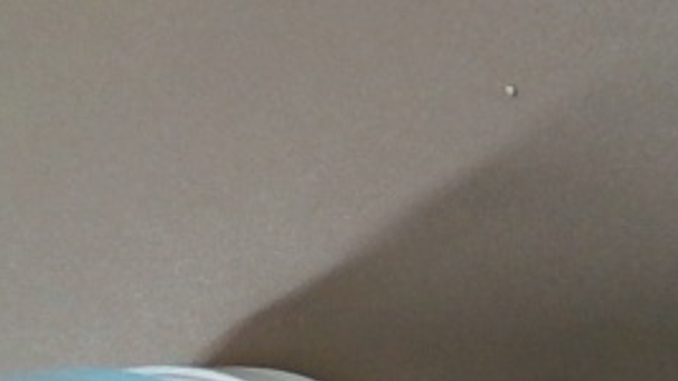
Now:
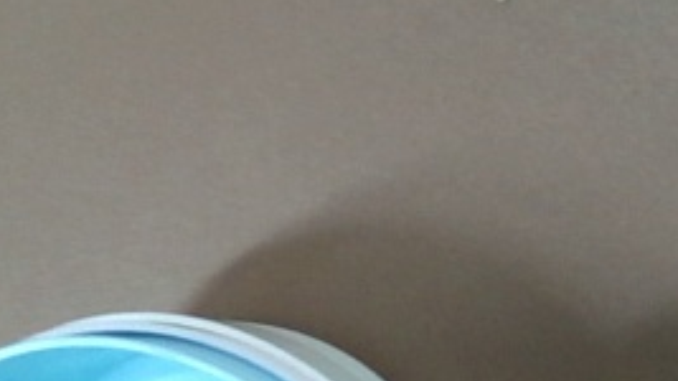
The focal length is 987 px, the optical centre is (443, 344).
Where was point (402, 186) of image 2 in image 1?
[413, 251]
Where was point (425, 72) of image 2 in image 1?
[439, 151]
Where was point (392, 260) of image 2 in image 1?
[401, 316]
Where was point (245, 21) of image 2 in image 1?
[279, 95]
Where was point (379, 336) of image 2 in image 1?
out of view
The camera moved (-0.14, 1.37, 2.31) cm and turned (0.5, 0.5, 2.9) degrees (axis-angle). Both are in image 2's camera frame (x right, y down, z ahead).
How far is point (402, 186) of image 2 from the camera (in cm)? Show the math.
Match in image 1: (413, 251)
Lens distortion: small
Without the rotation = (413, 251) rotated by (-0.5, -0.5, -2.9) degrees = (400, 262)
Shift in y = 262 - 186 = 76 px
Pixels from centre = 262 - 344 = -82 px
Depth = (focal length * move down - pixels from centre * move ahead) / shift = (987 * 1.37 - (-82) * 2.31) / 76 = (1352.19 - (-189.42)) / 76 = 1541.61 / 76 = 20.3 cm
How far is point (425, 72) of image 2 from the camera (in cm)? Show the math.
Match in image 1: (439, 151)
Lens distortion: small
Without the rotation = (439, 151) rotated by (-0.5, -0.5, -2.9) degrees = (421, 161)
Shift in y = 161 - 72 = 89 px
Pixels from centre = 161 - 344 = -183 px
Depth = (focal length * move down - pixels from centre * move ahead) / shift = (987 * 1.37 - (-183) * 2.31) / 89 = (1352.19 - (-422.73)) / 89 = 1774.92 / 89 = 19.9 cm
